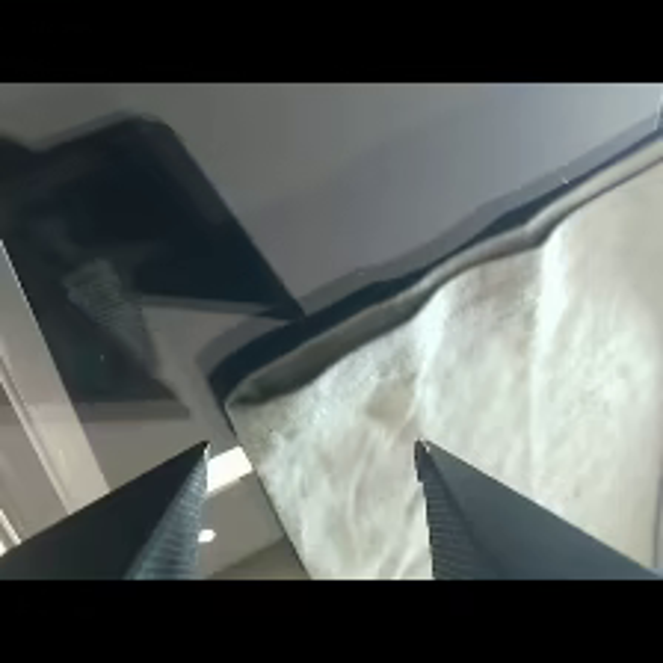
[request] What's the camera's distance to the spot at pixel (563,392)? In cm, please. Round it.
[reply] 24 cm
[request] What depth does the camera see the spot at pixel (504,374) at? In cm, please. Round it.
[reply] 22 cm
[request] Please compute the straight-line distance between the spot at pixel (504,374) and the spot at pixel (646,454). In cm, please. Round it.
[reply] 13 cm
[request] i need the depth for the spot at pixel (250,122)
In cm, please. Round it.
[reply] 14 cm
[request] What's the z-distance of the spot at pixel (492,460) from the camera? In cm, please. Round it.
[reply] 24 cm
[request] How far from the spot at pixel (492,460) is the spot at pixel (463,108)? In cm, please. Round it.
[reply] 12 cm
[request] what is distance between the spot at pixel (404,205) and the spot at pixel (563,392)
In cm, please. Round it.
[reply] 11 cm
